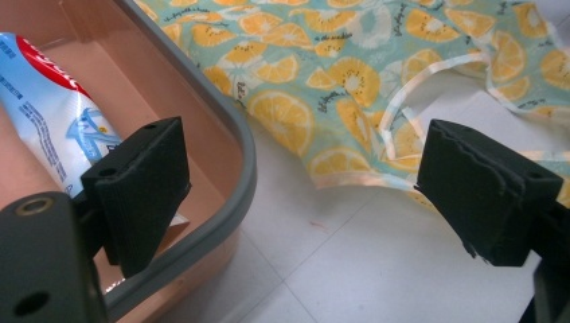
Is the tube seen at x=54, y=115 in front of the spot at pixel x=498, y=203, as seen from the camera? no
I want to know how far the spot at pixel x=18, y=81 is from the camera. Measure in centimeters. 18.3 cm
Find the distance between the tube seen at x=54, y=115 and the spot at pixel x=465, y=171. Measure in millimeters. 210 mm
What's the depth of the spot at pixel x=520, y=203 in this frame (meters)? 0.065 m
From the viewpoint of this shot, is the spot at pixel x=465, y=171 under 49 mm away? no
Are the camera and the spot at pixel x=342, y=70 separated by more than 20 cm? yes
